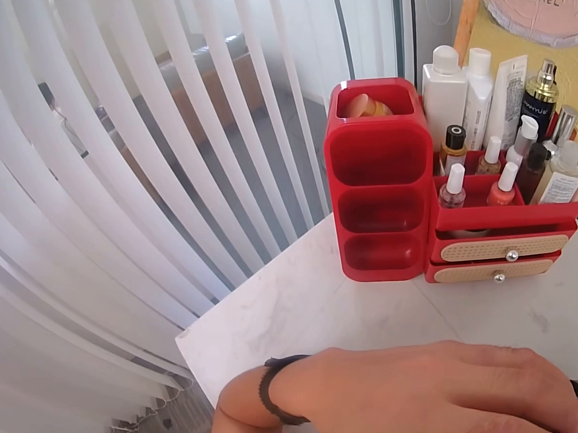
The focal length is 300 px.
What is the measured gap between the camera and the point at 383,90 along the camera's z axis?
0.344 m

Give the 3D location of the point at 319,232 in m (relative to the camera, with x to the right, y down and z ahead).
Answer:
(0.054, 0.028, 0.529)

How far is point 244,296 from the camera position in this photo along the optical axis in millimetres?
495

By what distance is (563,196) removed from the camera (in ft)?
0.793

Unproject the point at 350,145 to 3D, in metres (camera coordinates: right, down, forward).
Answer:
(0.069, -0.081, 0.329)

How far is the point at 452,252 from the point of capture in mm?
329

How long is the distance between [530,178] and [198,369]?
0.554 metres

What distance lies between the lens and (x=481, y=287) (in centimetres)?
39.1

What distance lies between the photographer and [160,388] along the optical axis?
110.3 cm

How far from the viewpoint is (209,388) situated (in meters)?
0.404

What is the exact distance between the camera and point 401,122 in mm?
296

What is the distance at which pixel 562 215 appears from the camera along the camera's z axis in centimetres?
27.1

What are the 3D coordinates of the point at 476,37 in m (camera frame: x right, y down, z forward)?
(0.518, -0.524, 0.618)
